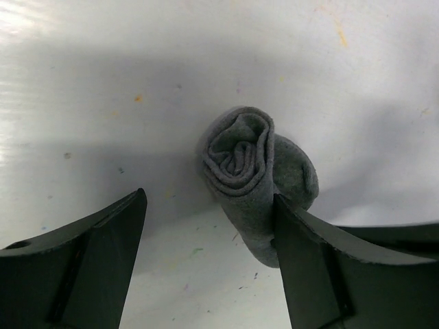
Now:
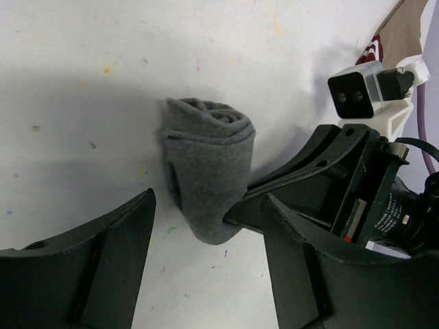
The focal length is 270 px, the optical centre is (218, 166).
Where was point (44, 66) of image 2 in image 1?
[77, 97]
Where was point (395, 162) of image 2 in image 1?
moved
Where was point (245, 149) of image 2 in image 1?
moved
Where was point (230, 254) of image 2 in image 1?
[260, 277]
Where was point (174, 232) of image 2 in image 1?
[200, 253]
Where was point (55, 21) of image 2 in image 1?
[88, 54]
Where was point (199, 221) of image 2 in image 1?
moved
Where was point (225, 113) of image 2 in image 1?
moved
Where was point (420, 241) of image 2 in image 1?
out of view
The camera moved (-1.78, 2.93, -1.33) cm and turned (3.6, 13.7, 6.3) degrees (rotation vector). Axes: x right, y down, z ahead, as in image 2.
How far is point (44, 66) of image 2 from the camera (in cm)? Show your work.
Same point in image 1: (77, 97)
Lens distortion: small
Without the rotation = (77, 97) rotated by (-3.6, -13.7, -6.3) degrees = (-24, 126)
Shift in x = -24 - 44 = -68 px
Pixels from centre = -24 - 218 = -242 px
Depth = (focal length * move right - pixels from centre * move ahead) / shift = (270 * (-1.78) - (-242) * (-1.33)) / (-68) = (-480.6 - 321.86) / (-68) = -802.46 / (-68) = 11.8 cm
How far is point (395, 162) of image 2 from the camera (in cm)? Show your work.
Same point in image 1: it moved, so can't triangulate
Depth by eye ≈ 18.7 cm
